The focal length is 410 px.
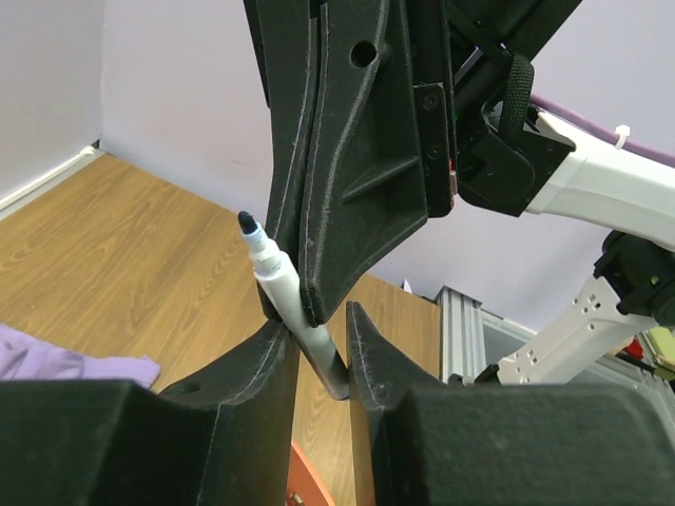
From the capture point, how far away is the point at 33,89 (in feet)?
1.91

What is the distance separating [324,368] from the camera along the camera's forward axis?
124 millimetres

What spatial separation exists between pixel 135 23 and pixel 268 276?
0.74 metres

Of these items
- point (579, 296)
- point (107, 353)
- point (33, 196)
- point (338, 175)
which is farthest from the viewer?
point (33, 196)

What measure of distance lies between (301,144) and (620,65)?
0.64 metres

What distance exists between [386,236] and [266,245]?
63 millimetres

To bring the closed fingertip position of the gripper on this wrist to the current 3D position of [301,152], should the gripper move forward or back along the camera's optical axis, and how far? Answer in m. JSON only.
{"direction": "back", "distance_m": 0.030}

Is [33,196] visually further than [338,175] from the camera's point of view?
Yes

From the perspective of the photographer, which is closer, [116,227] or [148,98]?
[116,227]

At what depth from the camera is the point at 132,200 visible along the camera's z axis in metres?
0.70

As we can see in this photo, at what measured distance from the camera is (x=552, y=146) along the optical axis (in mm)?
246

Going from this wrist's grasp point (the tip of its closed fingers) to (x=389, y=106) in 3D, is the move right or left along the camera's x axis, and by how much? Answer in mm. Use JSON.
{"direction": "right", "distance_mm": 24}

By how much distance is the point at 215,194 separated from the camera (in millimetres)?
827

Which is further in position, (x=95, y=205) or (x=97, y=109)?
(x=97, y=109)

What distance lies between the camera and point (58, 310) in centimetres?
52.1

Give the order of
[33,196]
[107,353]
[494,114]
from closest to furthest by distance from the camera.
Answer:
[494,114] → [107,353] → [33,196]

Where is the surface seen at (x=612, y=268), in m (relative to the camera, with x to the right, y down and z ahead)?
(0.271, 0.010, 0.407)

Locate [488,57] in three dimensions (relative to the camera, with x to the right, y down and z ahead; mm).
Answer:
(78, -106, 216)

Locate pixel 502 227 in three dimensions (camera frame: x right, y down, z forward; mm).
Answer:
(296, -56, 752)

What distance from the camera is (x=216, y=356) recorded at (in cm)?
56.4

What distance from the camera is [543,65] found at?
583 millimetres

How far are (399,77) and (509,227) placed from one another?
675 mm

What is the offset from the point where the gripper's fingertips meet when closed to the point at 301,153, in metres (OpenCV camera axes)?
(-0.005, -0.049, -0.030)

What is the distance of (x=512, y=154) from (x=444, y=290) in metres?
0.66

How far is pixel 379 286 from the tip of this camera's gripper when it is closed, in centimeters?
65.8

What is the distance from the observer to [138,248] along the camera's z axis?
0.64 metres

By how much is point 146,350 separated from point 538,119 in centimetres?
50.8
